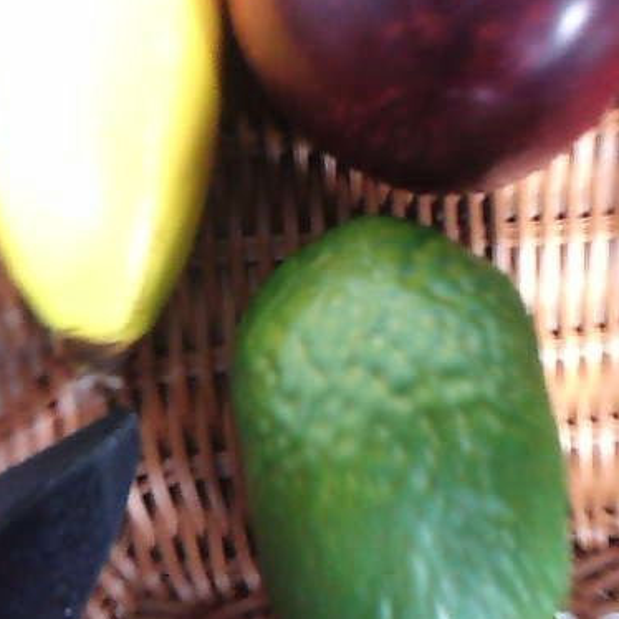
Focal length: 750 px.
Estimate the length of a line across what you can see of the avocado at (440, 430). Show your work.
True size ~ 4.8 cm
Opposite edges: (244, 462), (552, 413)
Apparent size = sqrt((552 - 244)**2 + (462 - 413)**2) = 312 px
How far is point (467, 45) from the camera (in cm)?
9.9
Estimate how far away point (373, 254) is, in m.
0.12
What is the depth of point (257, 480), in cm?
11.2
